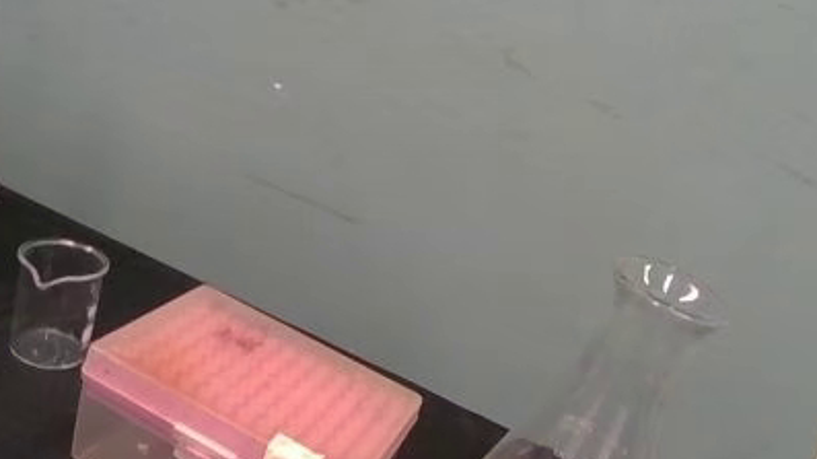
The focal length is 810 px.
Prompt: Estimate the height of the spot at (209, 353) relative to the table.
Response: 5.3 centimeters

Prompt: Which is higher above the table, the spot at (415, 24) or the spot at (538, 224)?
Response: the spot at (415, 24)

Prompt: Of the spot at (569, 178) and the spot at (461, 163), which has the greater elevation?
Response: the spot at (569, 178)

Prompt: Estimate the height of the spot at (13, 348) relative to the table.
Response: 0.0 centimeters

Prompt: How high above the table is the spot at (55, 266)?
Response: 3.7 centimeters

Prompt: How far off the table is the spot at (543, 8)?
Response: 19.1 centimeters

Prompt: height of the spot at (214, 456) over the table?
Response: 4.4 centimeters

